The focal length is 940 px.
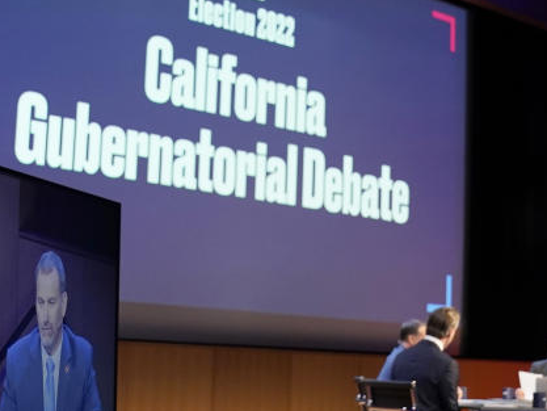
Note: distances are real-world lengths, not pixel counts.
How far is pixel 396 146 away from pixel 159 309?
9.13 ft

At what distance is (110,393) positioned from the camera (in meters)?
2.02

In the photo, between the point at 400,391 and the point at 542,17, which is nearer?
the point at 400,391

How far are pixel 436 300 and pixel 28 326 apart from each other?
270 inches

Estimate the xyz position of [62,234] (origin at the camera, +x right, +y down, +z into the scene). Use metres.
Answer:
(-0.42, 0.06, 1.84)

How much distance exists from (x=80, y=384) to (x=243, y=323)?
5138 mm

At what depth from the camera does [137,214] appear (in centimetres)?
635

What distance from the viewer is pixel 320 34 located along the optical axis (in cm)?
772

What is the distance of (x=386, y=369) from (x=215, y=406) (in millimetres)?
1545

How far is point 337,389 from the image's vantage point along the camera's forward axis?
297 inches

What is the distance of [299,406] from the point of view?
7282 mm

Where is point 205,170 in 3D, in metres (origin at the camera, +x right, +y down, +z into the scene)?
(-0.49, -0.25, 6.79)

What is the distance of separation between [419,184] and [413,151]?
0.29 m

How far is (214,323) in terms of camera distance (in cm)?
680

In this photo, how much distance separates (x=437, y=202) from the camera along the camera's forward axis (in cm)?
849

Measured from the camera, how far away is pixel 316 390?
24.3ft

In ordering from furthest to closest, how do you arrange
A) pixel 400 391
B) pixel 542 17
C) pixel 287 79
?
pixel 542 17, pixel 287 79, pixel 400 391

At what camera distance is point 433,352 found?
5.49 metres

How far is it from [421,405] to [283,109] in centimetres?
278

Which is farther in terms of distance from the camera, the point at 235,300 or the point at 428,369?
the point at 235,300

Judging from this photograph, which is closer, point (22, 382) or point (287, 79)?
point (22, 382)

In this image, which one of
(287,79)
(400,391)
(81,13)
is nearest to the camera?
(400,391)

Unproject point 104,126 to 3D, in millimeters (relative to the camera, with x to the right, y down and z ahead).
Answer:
(-1137, -530, 6283)
